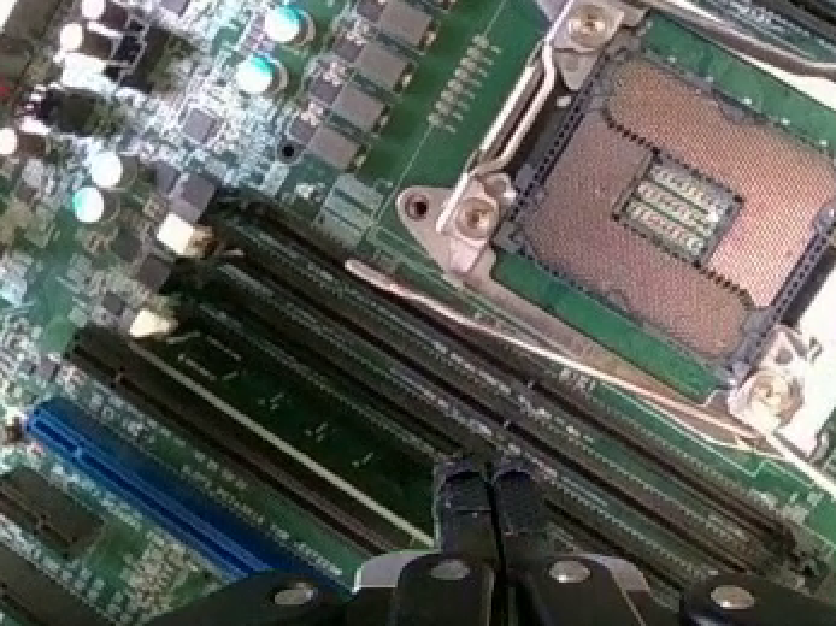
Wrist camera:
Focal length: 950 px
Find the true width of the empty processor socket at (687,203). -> The breadth of the empty processor socket at (687,203) is about 0.06 meters.
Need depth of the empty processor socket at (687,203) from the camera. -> From where the picture was taken, the empty processor socket at (687,203) is about 0.20 meters away.
